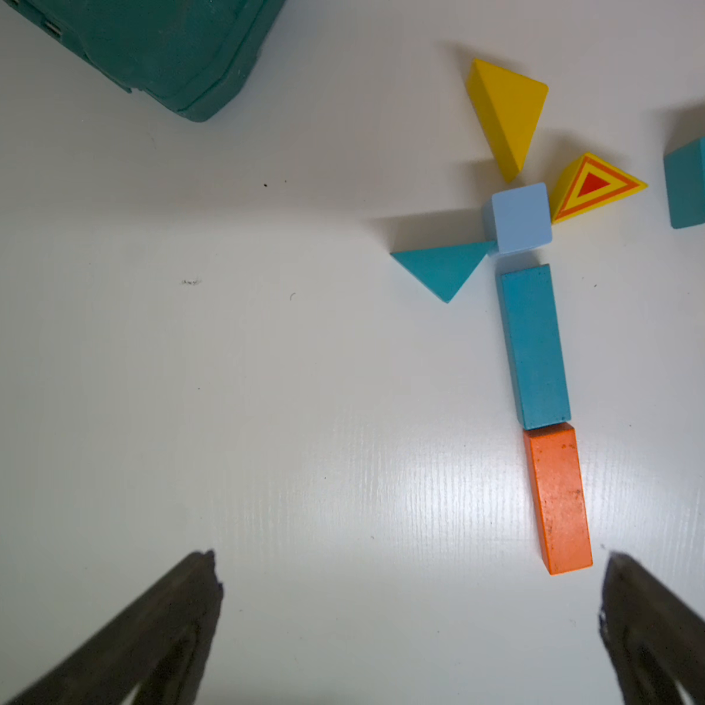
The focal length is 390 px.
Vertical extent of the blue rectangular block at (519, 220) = 3 centimeters
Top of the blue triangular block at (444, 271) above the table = 3 centimeters
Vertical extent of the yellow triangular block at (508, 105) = 3 centimeters
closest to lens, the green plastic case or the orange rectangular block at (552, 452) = the green plastic case
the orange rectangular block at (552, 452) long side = 9 centimeters
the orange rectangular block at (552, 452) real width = 3 centimeters
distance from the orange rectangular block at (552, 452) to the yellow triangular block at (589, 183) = 15 centimeters
